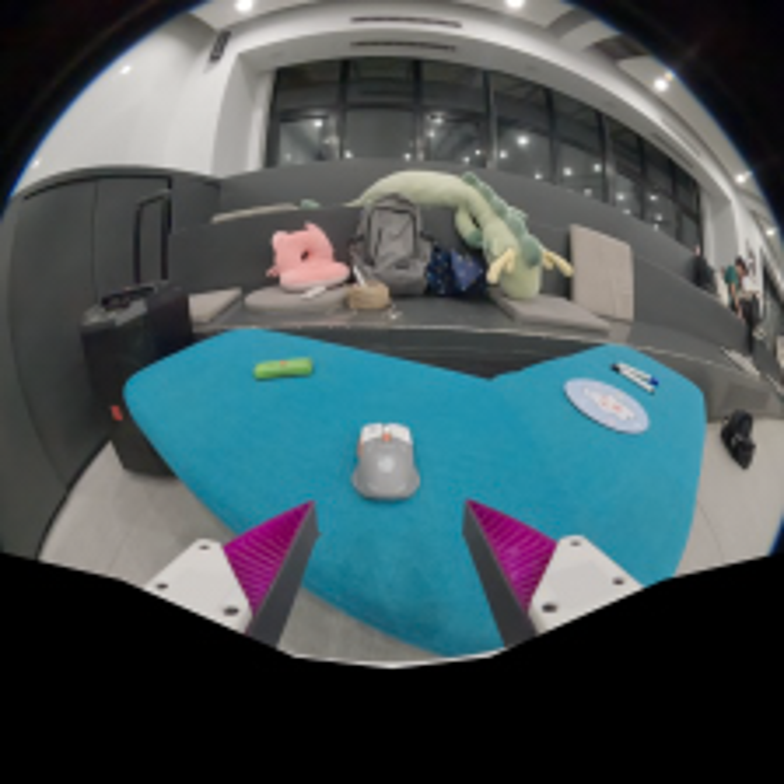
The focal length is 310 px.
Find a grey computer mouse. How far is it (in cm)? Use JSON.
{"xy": [383, 460], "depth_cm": 30.5}
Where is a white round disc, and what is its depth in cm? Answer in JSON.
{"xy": [607, 404], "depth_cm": 48.4}
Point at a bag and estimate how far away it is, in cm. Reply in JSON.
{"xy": [397, 246], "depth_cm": 113.8}
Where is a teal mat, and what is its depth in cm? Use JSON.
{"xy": [211, 439], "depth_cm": 37.7}
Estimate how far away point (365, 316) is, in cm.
93.9
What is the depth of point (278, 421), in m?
0.43
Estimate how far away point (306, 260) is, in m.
1.21
